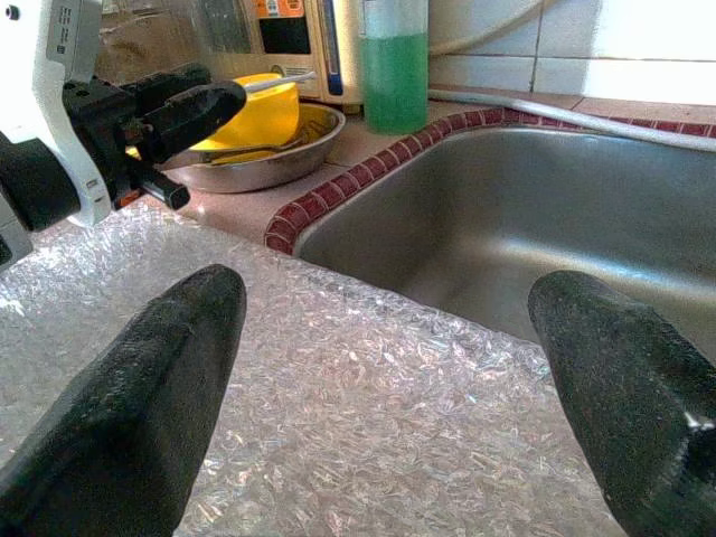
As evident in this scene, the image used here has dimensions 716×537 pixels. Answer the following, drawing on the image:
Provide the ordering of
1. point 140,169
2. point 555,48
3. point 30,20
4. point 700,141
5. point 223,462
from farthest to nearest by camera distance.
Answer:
point 555,48 → point 700,141 → point 140,169 → point 30,20 → point 223,462

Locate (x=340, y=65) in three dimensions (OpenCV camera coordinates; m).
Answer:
(-0.015, -0.187, 0.425)

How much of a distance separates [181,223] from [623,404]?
248 millimetres

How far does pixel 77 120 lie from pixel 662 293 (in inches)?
18.85

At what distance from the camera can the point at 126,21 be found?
420 millimetres

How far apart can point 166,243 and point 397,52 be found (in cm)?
25.8

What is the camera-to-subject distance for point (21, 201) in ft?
0.626

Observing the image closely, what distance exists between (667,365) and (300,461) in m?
0.095

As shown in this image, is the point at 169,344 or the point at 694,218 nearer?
the point at 169,344

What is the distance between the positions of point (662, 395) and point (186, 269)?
0.661ft

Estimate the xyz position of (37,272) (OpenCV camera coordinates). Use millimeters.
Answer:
(-167, 5, 236)

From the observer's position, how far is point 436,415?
13.2 centimetres

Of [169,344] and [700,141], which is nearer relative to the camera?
[169,344]

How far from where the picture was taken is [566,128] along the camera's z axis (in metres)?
0.425

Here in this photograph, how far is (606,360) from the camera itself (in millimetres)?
73

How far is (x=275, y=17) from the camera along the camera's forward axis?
1.448ft

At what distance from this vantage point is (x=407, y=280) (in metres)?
0.441

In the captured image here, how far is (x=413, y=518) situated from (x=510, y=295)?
37.5cm

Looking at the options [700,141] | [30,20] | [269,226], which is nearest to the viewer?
[30,20]

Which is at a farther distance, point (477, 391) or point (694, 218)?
point (694, 218)

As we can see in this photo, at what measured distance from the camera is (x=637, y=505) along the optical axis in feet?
0.220

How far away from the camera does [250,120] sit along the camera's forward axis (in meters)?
0.332

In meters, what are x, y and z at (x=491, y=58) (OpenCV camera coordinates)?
(0.156, -0.235, 0.516)
